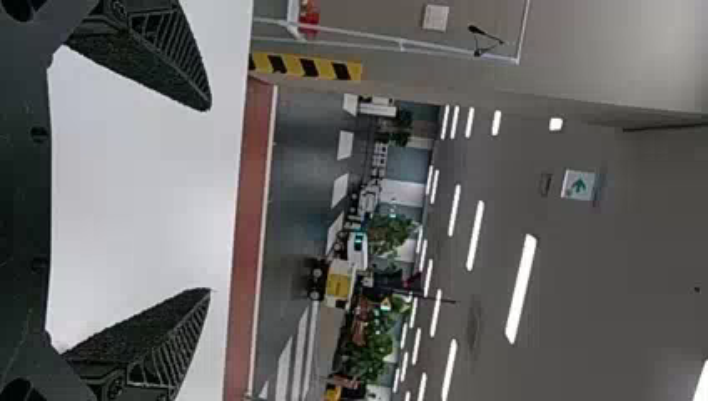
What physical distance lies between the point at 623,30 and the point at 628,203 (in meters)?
1.224

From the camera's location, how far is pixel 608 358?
8.121ft

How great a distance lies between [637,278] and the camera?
230.6 centimetres

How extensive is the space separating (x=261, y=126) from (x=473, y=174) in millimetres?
5489

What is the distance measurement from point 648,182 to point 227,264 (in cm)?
273.6

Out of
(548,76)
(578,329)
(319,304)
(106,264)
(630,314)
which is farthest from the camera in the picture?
(319,304)

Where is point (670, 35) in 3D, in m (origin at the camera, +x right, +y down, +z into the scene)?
(1.592, -0.822, 1.807)

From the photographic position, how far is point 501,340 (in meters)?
4.504

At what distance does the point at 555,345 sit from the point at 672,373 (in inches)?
50.79

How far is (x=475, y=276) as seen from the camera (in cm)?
613.4

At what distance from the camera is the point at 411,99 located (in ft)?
8.694

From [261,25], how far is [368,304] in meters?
12.357

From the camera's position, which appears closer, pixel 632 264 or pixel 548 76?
pixel 548 76

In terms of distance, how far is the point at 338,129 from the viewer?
647.6 cm

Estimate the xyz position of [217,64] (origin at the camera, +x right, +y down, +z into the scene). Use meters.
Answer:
(-0.183, -0.180, 0.482)

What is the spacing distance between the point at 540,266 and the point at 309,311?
3697 mm

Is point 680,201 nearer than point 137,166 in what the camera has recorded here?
No

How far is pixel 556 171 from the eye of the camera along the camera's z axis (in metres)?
3.643

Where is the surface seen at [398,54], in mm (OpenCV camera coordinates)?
(241, -793, 1976)

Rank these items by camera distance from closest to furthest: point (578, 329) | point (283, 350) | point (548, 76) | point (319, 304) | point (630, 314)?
1. point (548, 76)
2. point (630, 314)
3. point (578, 329)
4. point (283, 350)
5. point (319, 304)

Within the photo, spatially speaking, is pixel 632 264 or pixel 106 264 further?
pixel 632 264

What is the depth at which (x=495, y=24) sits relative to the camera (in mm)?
1901

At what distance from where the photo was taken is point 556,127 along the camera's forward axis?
3729mm
